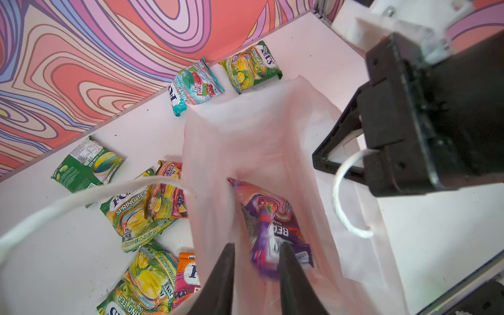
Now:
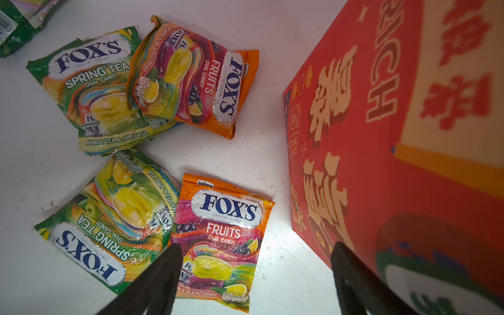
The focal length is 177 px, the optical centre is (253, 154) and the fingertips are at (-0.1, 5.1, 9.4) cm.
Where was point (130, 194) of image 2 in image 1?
[147, 274]
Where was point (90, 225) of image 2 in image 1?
[125, 301]
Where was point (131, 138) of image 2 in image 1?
[148, 236]
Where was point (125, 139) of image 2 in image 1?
[145, 237]
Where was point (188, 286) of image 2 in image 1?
out of view
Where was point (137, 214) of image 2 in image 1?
[151, 289]
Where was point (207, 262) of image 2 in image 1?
out of view
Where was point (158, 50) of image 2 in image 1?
[160, 179]
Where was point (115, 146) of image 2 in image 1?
[139, 243]
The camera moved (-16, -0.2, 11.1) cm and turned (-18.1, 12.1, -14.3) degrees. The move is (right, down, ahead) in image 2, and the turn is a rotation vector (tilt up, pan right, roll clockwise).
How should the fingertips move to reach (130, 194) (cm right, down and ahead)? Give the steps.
Match in image 1: (147, 274)
Lens distortion: small
With the camera's turn undone = (147, 274) rotated by (18.1, -12.1, 14.3) degrees = (86, 185)
Parallax in x = 86 - 130 = -44 px
Pixels from centre = 86 - 253 = -167 px
Depth = (focal length * move right - pixels from centre * move ahead) / parallax = (177 * (-16) - (-167) * 11.1) / (-44) = (-2832 - (-1853.7)) / (-44) = -978.3 / (-44) = 22.2 cm
Right of the camera: about -15.5 cm
Down from the camera: about 4.7 cm
From the fingertips = (right, down, depth) - fingertips = (-15.5, 4.7, 22.2) - (-0.1, 5.1, 9.4) = (-15.4, -0.4, 12.8) cm
Between the fingers? no
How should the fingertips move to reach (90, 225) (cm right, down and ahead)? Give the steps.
Match in image 1: (125, 301)
Lens distortion: small
With the camera's turn undone = (125, 301) rotated by (18.1, -12.1, 14.3) degrees = (59, 205)
Parallax in x = 59 - 90 = -31 px
Pixels from centre = 59 - 253 = -194 px
Depth = (focal length * move right - pixels from centre * move ahead) / parallax = (177 * (-16) - (-194) * 11.1) / (-31) = (-2832 - (-2153.4)) / (-31) = -678.6 / (-31) = 21.9 cm
Right of the camera: about -20.3 cm
Down from the camera: about 8.3 cm
From the fingertips = (right, down, depth) - fingertips = (-20.3, 8.3, 21.9) - (-0.1, 5.1, 9.4) = (-20.2, 3.2, 12.5) cm
Between the fingers? no
